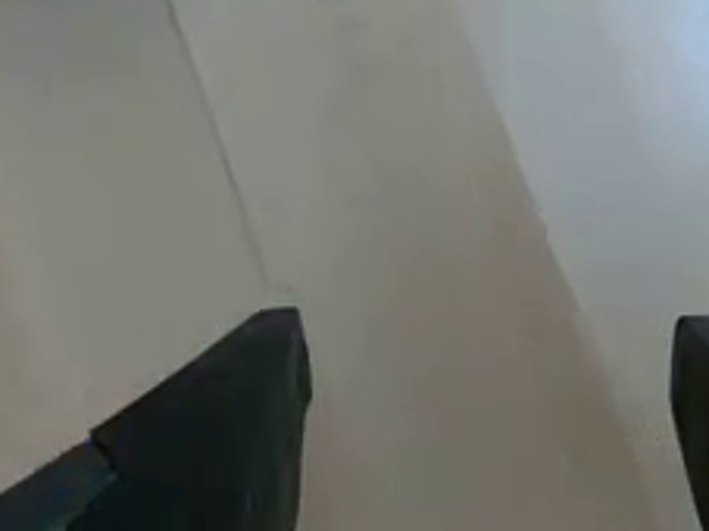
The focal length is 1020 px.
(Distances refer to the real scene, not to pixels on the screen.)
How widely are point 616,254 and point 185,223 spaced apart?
69mm

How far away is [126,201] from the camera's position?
170 mm

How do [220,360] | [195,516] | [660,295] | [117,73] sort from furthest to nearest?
[117,73]
[660,295]
[220,360]
[195,516]

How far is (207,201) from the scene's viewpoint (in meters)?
0.166

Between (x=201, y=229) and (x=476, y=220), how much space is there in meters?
0.045

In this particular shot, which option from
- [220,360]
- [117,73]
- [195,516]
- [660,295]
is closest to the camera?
[195,516]

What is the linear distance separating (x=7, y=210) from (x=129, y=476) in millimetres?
115

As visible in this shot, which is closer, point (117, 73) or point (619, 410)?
point (619, 410)

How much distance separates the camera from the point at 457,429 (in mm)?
156

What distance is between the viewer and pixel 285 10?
163 mm

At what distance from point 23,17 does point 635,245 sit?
110mm

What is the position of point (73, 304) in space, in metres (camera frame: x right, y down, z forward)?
(-0.046, 0.006, 0.172)

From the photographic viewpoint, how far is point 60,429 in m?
0.172

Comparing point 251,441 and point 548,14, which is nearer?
point 251,441

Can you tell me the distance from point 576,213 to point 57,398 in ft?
0.294

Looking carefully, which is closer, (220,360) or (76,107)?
(220,360)

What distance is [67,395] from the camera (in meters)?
0.172

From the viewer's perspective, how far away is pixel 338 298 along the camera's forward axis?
0.160 metres

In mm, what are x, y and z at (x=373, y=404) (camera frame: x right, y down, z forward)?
(3, 21, 159)

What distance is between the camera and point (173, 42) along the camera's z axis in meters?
0.168

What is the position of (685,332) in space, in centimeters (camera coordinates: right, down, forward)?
(3.5, 0.7, 10.6)

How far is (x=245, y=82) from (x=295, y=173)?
1.7cm

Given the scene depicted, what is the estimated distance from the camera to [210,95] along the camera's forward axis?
0.546 feet
